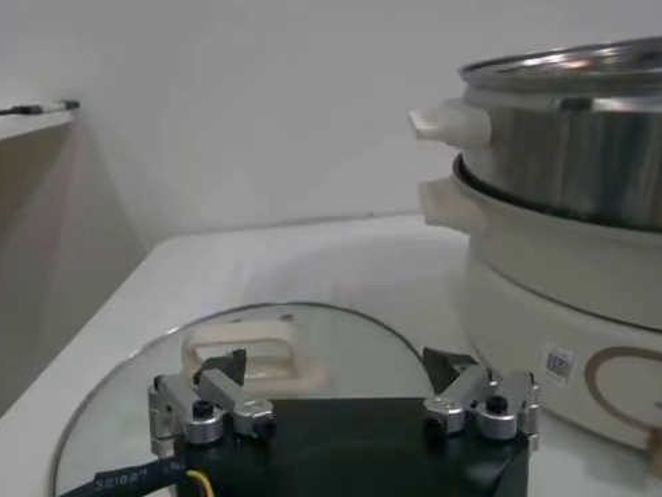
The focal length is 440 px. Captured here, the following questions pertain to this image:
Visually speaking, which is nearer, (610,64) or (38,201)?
(610,64)

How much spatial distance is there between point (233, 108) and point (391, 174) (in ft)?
0.812

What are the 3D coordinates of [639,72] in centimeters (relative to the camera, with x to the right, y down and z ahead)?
(13.2, -7.5, 19.4)

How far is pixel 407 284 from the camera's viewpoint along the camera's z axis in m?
0.490

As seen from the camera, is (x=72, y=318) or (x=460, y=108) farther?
(x=72, y=318)

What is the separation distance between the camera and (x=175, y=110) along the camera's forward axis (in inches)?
24.56

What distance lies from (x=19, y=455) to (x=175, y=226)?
42.6 cm

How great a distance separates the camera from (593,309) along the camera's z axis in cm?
25.4

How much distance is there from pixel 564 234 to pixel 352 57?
17.39 inches

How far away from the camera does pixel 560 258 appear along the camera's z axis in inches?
10.07

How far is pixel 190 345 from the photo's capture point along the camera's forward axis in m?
0.308

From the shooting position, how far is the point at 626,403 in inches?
10.09

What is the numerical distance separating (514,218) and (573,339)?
8.0cm

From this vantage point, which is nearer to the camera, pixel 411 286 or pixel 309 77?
pixel 411 286

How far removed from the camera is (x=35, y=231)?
0.696 metres

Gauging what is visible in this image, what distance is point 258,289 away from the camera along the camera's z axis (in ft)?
1.676

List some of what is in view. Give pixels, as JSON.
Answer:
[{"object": "round glass lid", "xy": [254, 351]}]

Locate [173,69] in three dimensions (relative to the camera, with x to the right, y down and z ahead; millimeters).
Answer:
(-218, -246, 601)
